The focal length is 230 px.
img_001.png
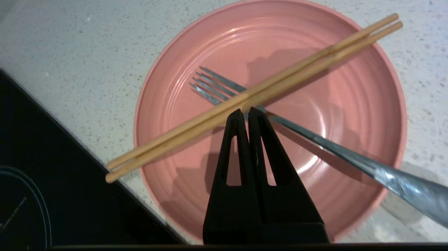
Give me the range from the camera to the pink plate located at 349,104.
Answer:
approximately 169 mm
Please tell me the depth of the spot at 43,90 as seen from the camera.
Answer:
approximately 269 mm
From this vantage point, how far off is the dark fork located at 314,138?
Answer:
approximately 153 mm
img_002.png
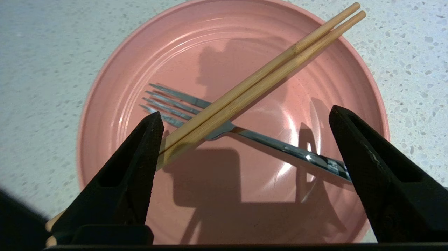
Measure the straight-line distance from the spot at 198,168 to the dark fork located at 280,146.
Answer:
approximately 61 mm
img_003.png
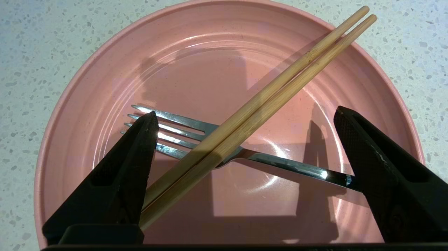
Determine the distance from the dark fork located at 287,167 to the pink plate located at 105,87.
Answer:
approximately 116 mm
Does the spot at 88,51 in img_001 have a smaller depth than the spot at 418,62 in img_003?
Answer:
no
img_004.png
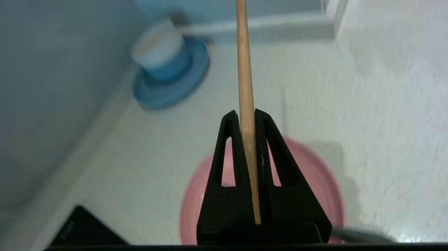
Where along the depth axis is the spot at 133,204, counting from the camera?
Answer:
approximately 357 mm
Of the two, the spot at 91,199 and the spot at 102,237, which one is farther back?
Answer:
the spot at 91,199
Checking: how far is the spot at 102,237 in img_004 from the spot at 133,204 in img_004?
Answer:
approximately 63 mm
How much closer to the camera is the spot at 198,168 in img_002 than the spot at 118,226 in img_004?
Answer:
184 mm
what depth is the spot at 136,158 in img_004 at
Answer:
approximately 403 mm
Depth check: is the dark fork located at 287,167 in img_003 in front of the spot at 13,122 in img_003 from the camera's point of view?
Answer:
yes
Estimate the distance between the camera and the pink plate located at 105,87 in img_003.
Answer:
approximately 136 mm
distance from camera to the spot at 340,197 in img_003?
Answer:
approximately 132 mm
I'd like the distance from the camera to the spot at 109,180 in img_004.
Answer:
approximately 404 mm
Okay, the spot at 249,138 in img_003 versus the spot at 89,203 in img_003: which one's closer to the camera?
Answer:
the spot at 89,203 in img_003
